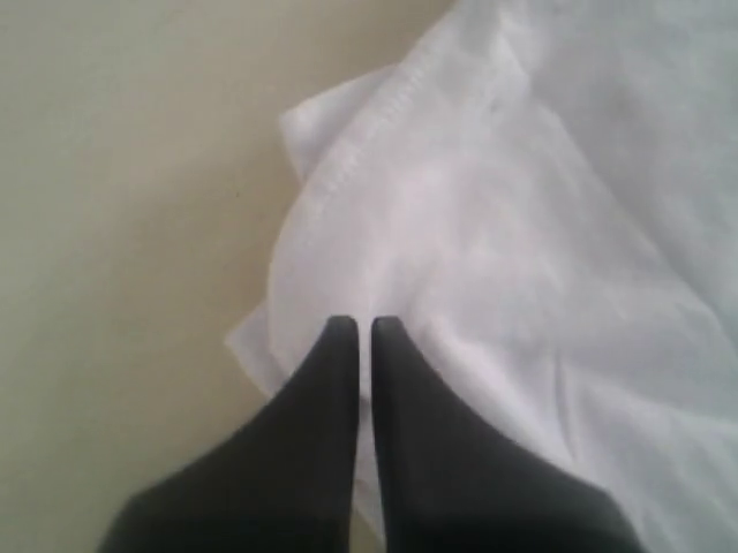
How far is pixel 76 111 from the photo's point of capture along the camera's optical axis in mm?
173

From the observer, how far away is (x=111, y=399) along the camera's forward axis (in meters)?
0.168

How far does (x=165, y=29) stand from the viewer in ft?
0.566

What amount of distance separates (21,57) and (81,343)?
90mm

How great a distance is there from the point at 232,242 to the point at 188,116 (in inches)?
1.60

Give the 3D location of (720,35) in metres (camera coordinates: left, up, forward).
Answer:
(-0.112, 0.068, 0.181)

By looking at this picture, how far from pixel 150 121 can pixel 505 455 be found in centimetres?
14.5

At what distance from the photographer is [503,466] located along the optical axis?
0.073m

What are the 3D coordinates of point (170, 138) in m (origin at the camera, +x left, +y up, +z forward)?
(0.060, 0.034, 0.173)

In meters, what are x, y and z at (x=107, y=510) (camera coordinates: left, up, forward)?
(0.074, -0.075, 0.165)

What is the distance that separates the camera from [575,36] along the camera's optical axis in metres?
0.181

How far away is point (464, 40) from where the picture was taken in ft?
0.572

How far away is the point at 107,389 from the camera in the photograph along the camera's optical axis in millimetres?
169

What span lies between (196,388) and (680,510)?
0.148 m

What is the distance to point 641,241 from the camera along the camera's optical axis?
177 millimetres

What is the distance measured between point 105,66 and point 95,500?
5.03 inches

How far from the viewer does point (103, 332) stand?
0.170 meters

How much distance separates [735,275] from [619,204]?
3.9 centimetres
